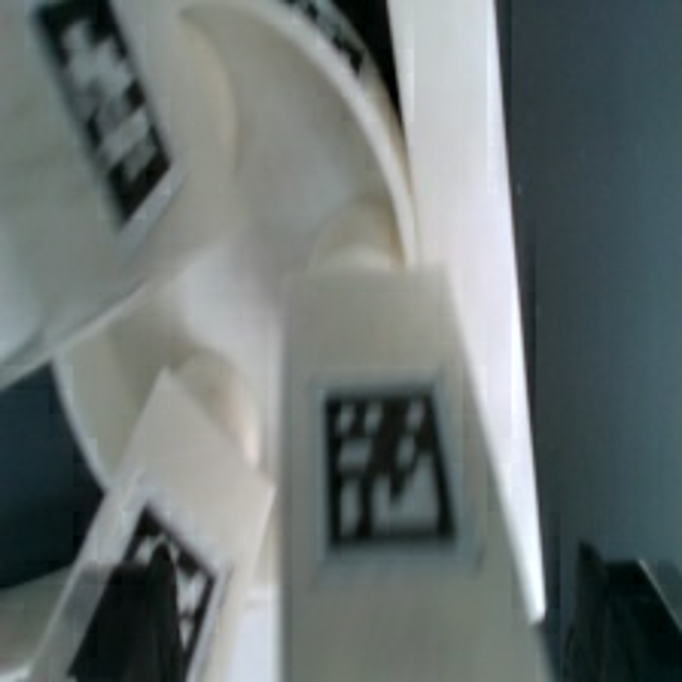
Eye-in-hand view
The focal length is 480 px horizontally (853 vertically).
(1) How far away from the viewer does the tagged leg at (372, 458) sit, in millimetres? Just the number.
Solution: 79
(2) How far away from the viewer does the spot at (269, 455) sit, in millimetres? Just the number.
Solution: 159
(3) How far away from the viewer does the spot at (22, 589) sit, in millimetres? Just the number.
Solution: 197
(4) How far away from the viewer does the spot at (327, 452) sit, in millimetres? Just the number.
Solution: 80
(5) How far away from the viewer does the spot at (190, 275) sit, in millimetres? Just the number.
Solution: 146
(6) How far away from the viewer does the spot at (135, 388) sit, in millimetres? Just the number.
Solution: 155
